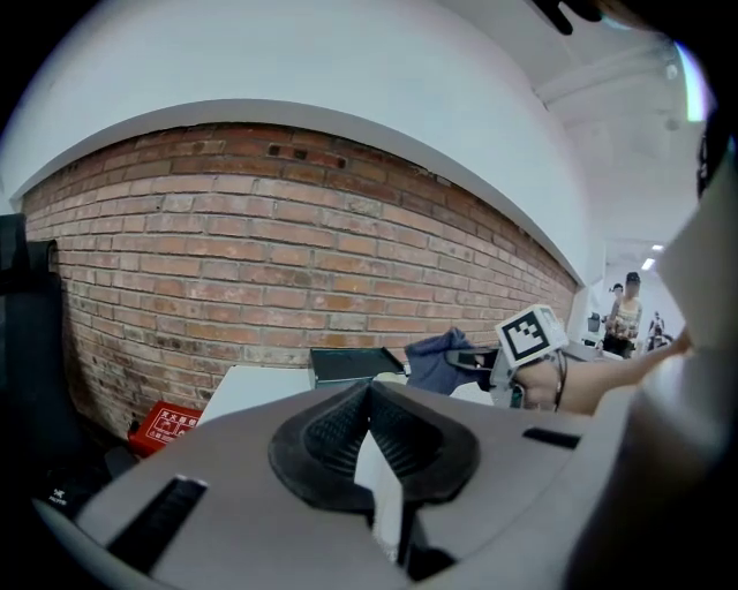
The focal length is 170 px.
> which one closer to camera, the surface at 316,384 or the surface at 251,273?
the surface at 316,384
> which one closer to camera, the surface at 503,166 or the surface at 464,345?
the surface at 464,345
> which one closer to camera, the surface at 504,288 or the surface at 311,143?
the surface at 311,143
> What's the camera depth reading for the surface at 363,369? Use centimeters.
44.6 centimeters
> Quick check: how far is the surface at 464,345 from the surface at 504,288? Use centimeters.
72.9 centimeters
